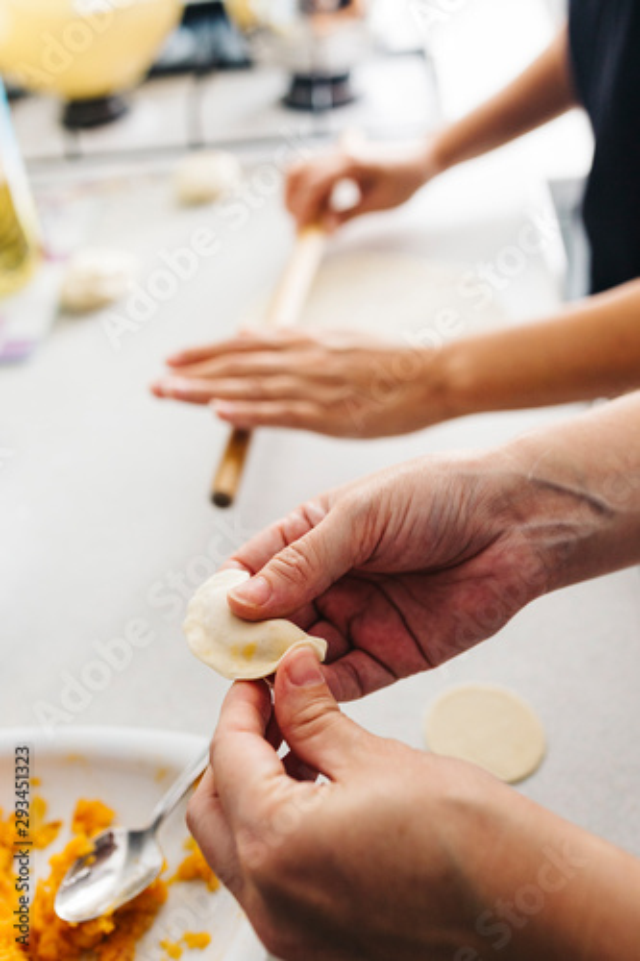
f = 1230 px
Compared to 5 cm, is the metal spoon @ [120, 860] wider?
No
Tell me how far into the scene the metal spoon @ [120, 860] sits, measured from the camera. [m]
Somewhere near 0.560 m.
